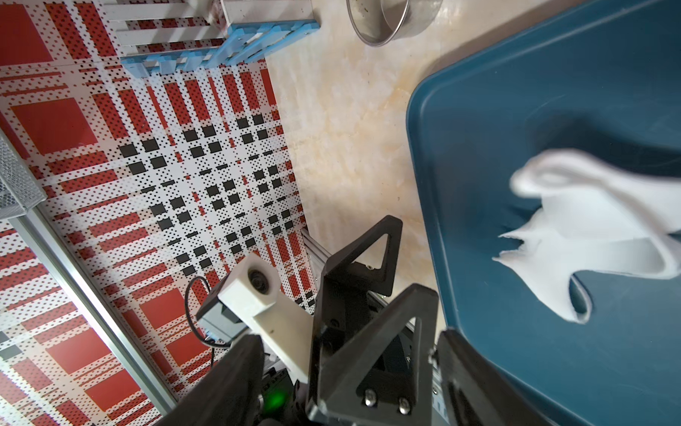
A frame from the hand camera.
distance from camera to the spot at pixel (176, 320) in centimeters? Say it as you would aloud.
Fifty-seven centimetres.

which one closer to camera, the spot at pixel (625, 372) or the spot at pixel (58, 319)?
The spot at pixel (625, 372).

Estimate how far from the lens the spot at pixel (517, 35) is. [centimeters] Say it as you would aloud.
Fourteen centimetres.

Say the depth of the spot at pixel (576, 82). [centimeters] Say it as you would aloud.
Thirteen centimetres.

